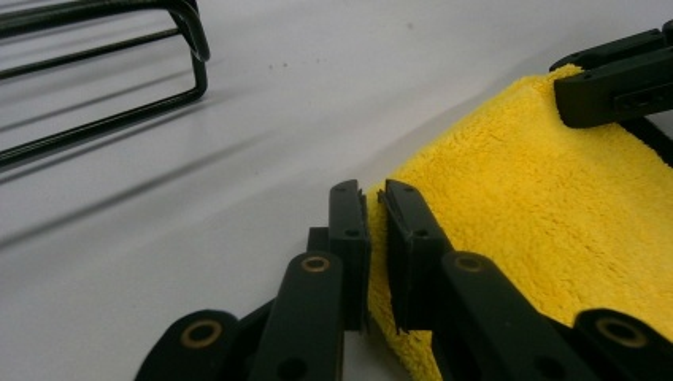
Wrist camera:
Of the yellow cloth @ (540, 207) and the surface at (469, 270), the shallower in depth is the surface at (469, 270).
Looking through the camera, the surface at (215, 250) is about 11 centimeters away.
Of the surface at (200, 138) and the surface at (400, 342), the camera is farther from the surface at (200, 138).
